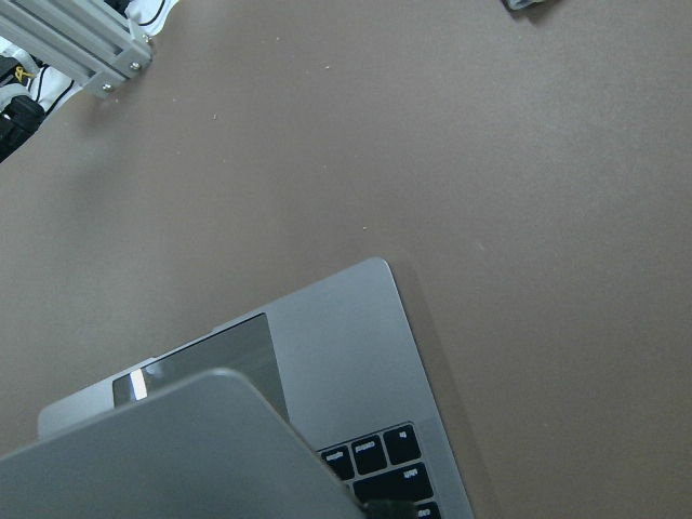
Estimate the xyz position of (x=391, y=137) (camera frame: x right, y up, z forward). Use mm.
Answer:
(28, 75, 312)

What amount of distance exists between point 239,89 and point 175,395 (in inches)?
11.19

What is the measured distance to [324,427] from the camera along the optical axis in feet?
0.91

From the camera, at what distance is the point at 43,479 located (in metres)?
0.15

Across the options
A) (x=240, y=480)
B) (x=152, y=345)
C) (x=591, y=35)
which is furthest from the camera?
(x=152, y=345)

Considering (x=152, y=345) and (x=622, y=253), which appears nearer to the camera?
(x=622, y=253)

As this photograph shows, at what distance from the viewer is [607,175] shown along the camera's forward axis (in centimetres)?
25.1

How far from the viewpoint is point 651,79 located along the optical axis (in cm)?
25.3

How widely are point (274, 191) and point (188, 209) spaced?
0.08 metres

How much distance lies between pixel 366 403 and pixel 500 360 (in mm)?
74

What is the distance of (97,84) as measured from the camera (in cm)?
43.5

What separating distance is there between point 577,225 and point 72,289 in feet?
1.25

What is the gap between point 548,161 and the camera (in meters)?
0.27

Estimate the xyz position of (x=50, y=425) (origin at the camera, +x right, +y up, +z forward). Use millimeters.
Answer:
(-224, -127, 376)

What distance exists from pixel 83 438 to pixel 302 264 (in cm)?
18.0

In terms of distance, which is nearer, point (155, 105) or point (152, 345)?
point (152, 345)

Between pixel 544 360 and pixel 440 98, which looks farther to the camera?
pixel 440 98

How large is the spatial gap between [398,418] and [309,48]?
0.26 meters

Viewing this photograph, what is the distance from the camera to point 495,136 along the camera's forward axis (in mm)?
282

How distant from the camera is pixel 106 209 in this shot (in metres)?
0.42

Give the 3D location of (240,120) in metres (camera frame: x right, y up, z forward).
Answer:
(-0.080, 0.103, 0.373)

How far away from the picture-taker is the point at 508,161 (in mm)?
276

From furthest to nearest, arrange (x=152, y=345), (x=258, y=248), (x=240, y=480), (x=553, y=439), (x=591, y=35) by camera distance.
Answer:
1. (x=152, y=345)
2. (x=258, y=248)
3. (x=591, y=35)
4. (x=553, y=439)
5. (x=240, y=480)
